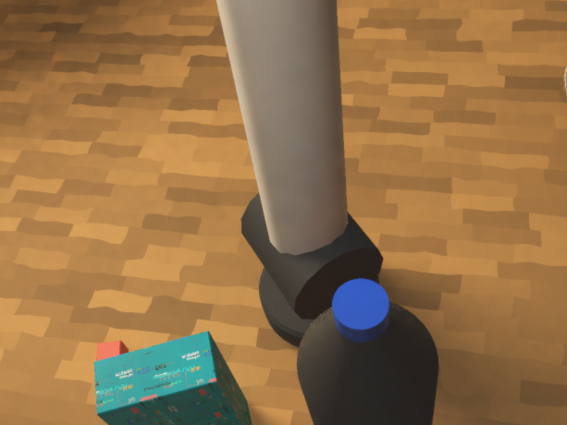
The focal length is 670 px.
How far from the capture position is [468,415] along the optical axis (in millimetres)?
619

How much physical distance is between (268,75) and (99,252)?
0.447 metres

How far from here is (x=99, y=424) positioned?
0.665 meters

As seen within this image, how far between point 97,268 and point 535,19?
651 millimetres

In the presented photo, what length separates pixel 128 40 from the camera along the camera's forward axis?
3.277ft

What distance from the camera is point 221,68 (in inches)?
36.78

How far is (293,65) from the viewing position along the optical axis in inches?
15.86

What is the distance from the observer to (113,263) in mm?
773

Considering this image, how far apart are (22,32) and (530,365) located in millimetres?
870

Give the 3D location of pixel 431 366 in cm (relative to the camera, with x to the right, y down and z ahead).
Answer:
(8.9, 9.2, 40.3)

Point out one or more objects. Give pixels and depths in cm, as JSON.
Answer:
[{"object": "box", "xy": [171, 390], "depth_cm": 50.0}, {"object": "bottle", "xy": [368, 365], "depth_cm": 37.2}]

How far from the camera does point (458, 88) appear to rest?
33.50 inches

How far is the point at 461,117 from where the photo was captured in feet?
2.699

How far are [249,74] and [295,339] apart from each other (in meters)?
0.326

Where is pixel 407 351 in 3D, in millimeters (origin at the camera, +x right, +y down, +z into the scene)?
(71, 79, 383)

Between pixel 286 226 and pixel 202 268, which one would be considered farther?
pixel 202 268

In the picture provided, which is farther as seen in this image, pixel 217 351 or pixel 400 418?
pixel 217 351

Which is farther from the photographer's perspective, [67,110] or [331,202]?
[67,110]
